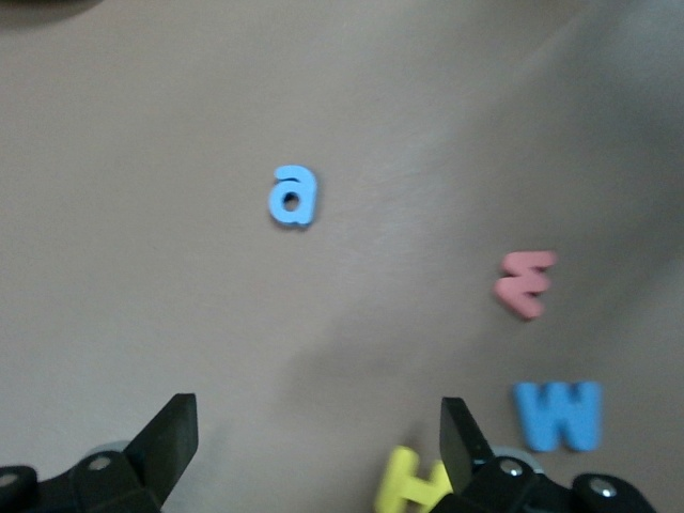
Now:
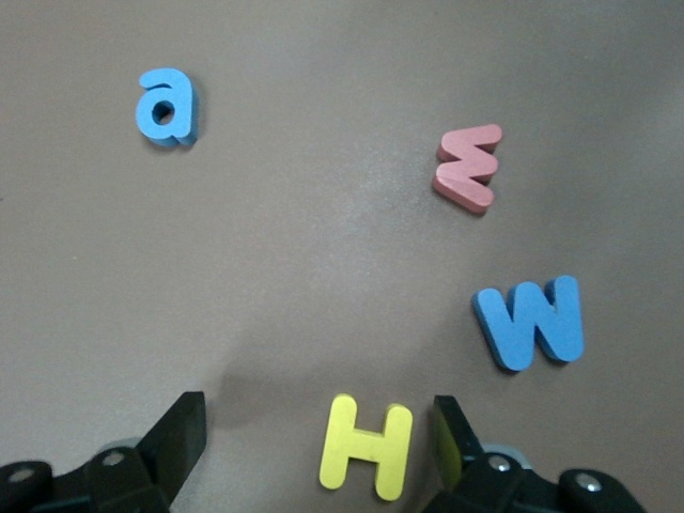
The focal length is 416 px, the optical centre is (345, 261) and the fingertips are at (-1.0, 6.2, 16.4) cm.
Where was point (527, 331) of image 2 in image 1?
[554, 421]
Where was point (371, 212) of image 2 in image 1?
[439, 304]
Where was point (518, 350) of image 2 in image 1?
[545, 434]
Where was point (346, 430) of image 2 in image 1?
[401, 474]
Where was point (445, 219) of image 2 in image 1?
[498, 320]
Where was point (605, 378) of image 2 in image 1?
[612, 468]
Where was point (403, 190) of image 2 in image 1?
[467, 291]
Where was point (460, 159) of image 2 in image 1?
[517, 276]
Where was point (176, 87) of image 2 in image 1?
[304, 182]
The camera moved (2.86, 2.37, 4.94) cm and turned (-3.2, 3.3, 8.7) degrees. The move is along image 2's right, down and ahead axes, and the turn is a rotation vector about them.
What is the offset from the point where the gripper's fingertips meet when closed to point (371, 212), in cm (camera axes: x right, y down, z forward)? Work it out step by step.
In image 1: (439, 304)
Lens distortion: small
With the camera's turn undone = (439, 304) rotated by (3.2, -3.3, -8.7) degrees = (418, 268)
Disparity in y = 268 - 212 = 56 px
Pixels from centre = 268 - 261 = 7 px
Depth = (focal length · move down - pixels from centre · move ahead) / disparity = (416 · 2.37 - 7 · 4.94) / 56 = (985.92 - 34.58) / 56 = 951.34 / 56 = 17.0 cm
Right of the camera = (x - centre x) · depth / focal length = (371 - 345) · 17.0 / 416 = 1.1 cm
Down from the camera = (y - centre y) · depth / focal length = (212 - 261) · 17.0 / 416 = -2.0 cm
Offset = (right, down, depth) - fingertips = (1.1, -2.0, 17.0) - (-1.0, 6.2, 16.4) = (2.1, -8.2, 0.6) cm
Between the fingers? no
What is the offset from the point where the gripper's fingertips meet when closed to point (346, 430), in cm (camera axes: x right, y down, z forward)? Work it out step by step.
In image 1: (401, 474)
Lens distortion: small
With the camera's turn undone = (401, 474) rotated by (3.2, -3.3, -8.7) degrees = (404, 435)
Disparity in x = 404 - 346 = 58 px
Pixels from centre = 404 - 345 = 59 px
Depth = (focal length · move right - pixels from centre · move ahead) / disparity = (416 · 2.86 - 59 · 4.94) / 58 = (1189.76 - 291.46) / 58 = 898.3 / 58 = 15.5 cm
Right of the camera = (x - centre x) · depth / focal length = (346 - 345) · 15.5 / 416 = 0.0 cm
Down from the camera = (y - centre y) · depth / focal length = (430 - 261) · 15.5 / 416 = 6.3 cm
Offset = (right, down, depth) - fingertips = (0.0, 6.3, 15.5) - (-1.0, 6.2, 16.4) = (1.0, 0.1, -0.9) cm
Between the fingers? yes
